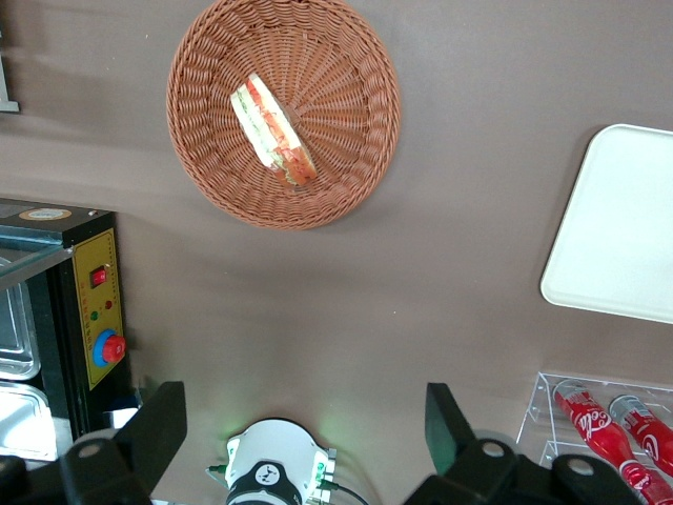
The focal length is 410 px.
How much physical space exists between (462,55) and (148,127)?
0.436m

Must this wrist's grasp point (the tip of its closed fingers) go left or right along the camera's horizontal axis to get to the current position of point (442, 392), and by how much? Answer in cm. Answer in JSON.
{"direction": "right", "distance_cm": 4.6}

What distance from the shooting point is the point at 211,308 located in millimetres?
667

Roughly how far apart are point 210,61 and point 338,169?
0.213 metres

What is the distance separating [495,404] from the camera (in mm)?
693

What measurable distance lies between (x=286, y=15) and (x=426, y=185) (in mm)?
281

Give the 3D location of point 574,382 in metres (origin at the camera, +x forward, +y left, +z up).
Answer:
(0.664, -0.386, -0.204)

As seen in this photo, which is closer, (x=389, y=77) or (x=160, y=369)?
(x=389, y=77)

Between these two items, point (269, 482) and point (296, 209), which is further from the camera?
point (269, 482)

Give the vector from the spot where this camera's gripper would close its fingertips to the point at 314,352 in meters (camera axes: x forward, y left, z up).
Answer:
(0.519, 0.029, -0.106)

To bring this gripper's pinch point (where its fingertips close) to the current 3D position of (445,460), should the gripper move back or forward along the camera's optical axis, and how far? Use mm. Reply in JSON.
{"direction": "back", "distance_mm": 44}

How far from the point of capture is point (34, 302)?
527mm

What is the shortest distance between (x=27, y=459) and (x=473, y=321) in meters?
0.748

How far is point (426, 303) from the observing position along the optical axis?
2.093ft

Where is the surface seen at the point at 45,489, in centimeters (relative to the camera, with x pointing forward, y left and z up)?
(9.7, 7.0, -5.5)

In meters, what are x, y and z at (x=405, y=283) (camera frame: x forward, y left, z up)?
(0.628, -0.101, -0.039)

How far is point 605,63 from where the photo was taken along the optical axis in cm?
50.8

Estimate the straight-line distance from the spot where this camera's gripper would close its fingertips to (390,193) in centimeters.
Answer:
45.1

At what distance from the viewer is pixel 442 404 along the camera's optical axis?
12.8 centimetres

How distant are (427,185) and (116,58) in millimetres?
457

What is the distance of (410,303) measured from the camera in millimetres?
640

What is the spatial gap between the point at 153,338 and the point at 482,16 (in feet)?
2.253

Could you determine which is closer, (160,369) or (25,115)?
(25,115)

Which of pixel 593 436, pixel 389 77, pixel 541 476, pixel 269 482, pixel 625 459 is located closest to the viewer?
pixel 541 476

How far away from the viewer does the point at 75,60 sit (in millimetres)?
550

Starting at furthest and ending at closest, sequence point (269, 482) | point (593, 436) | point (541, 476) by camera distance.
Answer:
point (269, 482) > point (593, 436) > point (541, 476)

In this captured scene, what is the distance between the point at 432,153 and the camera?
0.559 metres
